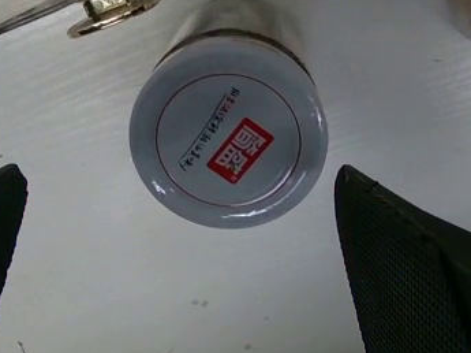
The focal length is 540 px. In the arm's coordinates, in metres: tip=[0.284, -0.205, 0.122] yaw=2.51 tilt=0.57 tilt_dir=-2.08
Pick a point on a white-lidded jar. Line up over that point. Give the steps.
White-lidded jar: at (227, 133)
Spot straight below the gripper: (183, 149)
Error right in the image ≈ 0.013 m
Error up in the image ≈ 0.006 m
Image right, in the arm's axes = (cos(yaw), sin(yaw)) = (cos(2.51), sin(2.51)) = (-0.807, 0.590)
Image up, in the arm's axes = (-sin(yaw), cos(yaw)) = (-0.590, -0.807)
Move = error right * image right + error up * image up = 0.013 * (-0.807, 0.590) + 0.006 * (-0.590, -0.807) = (-0.014, 0.003) m
New position = tip + move = (0.284, -0.205) + (-0.014, 0.003) = (0.270, -0.202) m
Distance to move = sqrt((-0.014)^2 + 0.003^2) = 0.014 m
Already lined up (within 0.02 m)? 0.014 < 0.02, so yes
